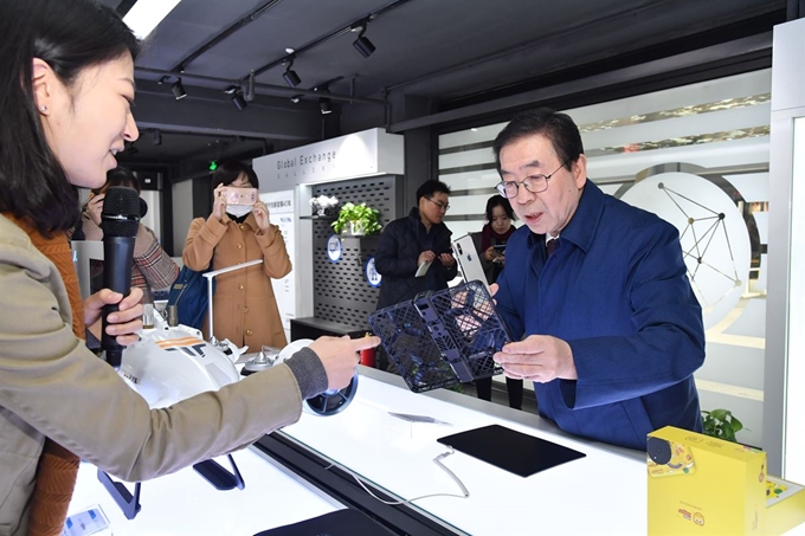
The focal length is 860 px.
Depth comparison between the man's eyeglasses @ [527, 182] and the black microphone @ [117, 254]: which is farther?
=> The man's eyeglasses.
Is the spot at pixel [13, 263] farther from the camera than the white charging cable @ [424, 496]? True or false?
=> False.
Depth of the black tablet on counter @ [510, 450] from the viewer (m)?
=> 1.414 m.
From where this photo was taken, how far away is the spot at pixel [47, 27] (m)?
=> 0.986 m.
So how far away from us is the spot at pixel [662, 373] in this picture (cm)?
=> 139.8 cm.
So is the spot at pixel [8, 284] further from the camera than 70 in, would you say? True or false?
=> False.
